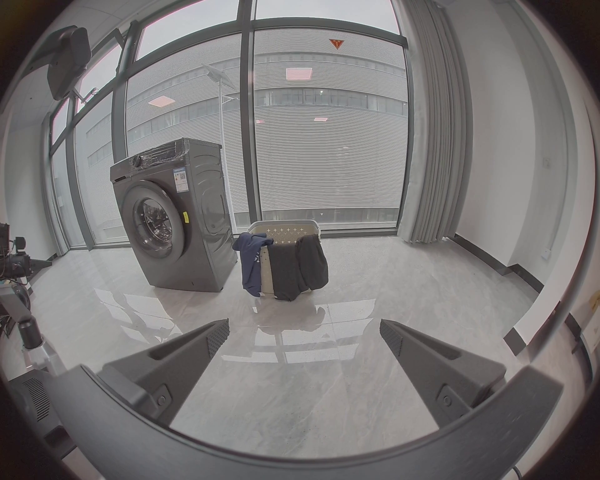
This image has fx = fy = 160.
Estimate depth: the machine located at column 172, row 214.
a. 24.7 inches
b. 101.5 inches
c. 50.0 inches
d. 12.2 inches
a. 24.7 inches
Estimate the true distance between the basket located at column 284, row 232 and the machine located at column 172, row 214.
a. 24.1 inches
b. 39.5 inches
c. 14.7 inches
a. 24.1 inches
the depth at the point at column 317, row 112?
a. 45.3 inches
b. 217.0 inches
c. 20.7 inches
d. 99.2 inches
a. 45.3 inches
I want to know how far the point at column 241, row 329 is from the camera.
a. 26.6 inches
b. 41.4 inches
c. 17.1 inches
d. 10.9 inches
a. 26.6 inches
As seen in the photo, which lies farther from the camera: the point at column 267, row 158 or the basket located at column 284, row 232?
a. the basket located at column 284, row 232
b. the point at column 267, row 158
b. the point at column 267, row 158
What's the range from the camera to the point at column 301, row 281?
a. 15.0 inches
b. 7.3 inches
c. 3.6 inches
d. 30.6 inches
d. 30.6 inches
